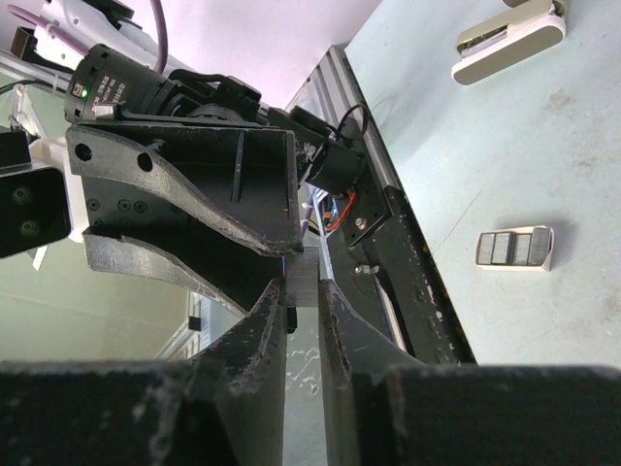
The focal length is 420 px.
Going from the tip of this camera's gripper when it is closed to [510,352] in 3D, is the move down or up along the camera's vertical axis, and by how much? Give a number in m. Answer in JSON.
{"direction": "down", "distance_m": 0.073}

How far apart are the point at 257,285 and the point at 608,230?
10.21 inches

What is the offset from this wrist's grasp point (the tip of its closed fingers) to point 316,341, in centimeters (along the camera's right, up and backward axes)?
(1.0, -11.3, -35.8)

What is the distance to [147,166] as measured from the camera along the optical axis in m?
0.175

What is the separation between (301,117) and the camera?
464 millimetres

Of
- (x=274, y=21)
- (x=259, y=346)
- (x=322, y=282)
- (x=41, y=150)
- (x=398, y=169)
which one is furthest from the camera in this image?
(x=274, y=21)

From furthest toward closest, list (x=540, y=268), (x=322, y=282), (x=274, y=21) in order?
(x=274, y=21), (x=540, y=268), (x=322, y=282)

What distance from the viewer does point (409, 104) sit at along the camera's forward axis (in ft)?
1.674

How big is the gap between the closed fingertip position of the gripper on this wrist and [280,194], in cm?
3.9

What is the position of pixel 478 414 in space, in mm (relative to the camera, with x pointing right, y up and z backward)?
(13, -14, -31)

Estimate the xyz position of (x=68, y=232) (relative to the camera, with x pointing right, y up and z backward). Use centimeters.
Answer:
(-13.2, 0.0, -22.4)

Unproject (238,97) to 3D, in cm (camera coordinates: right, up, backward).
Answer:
(-5.6, 10.5, -32.2)

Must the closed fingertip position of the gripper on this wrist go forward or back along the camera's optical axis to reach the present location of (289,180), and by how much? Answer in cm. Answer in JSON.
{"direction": "forward", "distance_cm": 2.3}

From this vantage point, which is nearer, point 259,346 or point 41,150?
point 259,346

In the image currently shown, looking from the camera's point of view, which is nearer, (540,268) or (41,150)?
(41,150)

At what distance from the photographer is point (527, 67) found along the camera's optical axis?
38.7cm

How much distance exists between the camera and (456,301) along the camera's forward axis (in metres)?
0.372

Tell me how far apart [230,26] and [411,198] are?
460mm

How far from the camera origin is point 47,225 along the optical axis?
0.704ft

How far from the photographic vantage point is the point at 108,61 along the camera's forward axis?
25.8cm

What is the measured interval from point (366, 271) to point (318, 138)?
15.9 centimetres

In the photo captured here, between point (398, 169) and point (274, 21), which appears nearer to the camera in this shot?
point (398, 169)

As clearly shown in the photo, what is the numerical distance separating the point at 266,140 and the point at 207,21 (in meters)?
0.599

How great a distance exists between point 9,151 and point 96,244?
63mm

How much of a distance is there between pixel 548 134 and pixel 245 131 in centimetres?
28.0

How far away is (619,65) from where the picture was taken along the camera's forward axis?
318 millimetres

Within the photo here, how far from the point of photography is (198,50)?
71.9 cm
